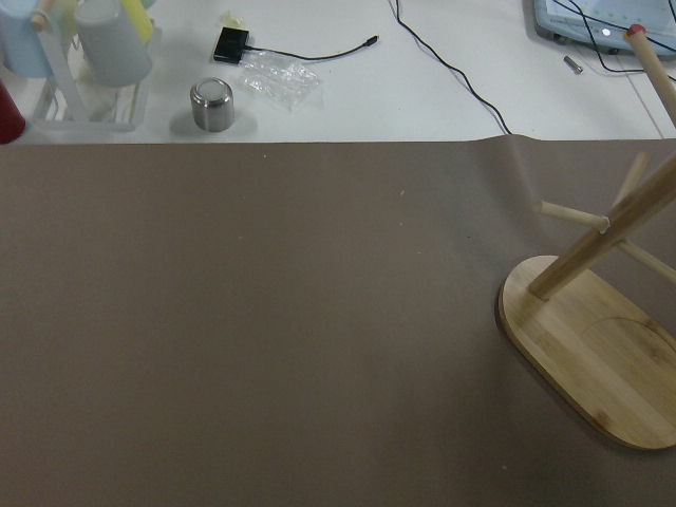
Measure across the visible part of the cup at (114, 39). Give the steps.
Physical size ≈ 6.4 cm
Edge pixels: (85, 53), (135, 30)
Apparent size = √((135 - 85)² + (53 - 30)²) = 55 px
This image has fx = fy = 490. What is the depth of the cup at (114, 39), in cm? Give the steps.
Depth = focal length × physical size / apparent size = 490 × 6.4 / 55 = 57.0 cm
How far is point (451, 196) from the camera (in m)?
0.564
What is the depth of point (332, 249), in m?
0.509
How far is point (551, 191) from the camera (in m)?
0.588
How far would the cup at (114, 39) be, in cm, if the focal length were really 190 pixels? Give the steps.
Depth = focal length × physical size / apparent size = 190 × 6.4 / 55 = 22.1 cm
